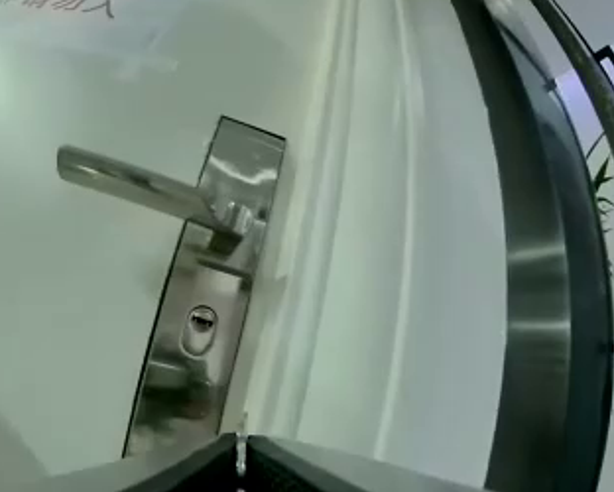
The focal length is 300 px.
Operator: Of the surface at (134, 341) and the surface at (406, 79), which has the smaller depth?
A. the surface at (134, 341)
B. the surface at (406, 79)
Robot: A. the surface at (134, 341)
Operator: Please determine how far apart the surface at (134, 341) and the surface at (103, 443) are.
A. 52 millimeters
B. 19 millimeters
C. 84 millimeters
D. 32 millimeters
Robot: C. 84 millimeters
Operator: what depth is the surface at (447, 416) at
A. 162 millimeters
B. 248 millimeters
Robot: B. 248 millimeters
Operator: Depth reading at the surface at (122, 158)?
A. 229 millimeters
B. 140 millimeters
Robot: A. 229 millimeters
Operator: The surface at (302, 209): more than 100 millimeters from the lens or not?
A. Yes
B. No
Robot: A. Yes
